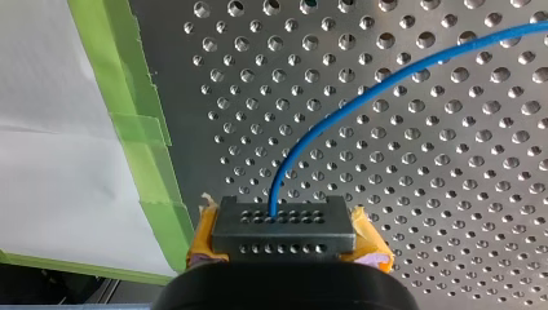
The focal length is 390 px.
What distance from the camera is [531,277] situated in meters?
0.307

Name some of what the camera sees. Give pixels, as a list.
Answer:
- blue cable [388, 83]

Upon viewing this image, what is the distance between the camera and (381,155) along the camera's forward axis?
0.262 metres

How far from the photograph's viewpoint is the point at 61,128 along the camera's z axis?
12.32 inches

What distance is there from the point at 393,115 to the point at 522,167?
0.088 m

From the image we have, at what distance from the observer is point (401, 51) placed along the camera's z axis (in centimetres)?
21.1

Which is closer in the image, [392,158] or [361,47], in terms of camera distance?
[361,47]

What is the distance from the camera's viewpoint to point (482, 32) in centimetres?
19.6

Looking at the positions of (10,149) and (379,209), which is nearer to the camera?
(379,209)

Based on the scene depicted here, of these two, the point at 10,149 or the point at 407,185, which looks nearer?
the point at 407,185

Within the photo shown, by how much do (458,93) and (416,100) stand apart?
2.2cm

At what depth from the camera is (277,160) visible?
0.938 ft

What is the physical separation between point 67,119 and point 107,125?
1.38 inches

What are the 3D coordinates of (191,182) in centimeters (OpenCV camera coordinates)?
(-6.9, 1.4, 31.9)

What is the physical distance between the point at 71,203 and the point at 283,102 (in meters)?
0.254

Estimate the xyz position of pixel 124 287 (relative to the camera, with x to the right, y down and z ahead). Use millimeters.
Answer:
(-389, 313, 1008)

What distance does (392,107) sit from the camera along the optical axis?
0.234 metres

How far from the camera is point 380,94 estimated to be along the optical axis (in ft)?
0.758
